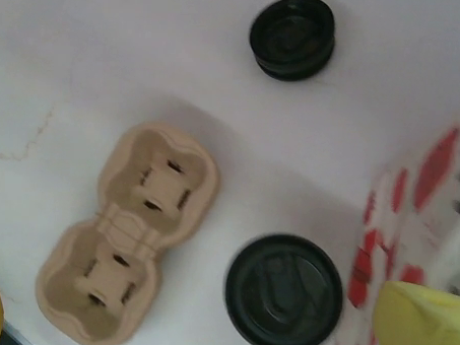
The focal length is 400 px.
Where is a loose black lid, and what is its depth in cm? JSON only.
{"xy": [292, 39], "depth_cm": 44.1}
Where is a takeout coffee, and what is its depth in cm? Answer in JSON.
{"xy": [282, 292], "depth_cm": 28.8}
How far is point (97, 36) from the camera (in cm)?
51.9
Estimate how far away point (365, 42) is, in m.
0.460
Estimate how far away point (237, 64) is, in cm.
47.7
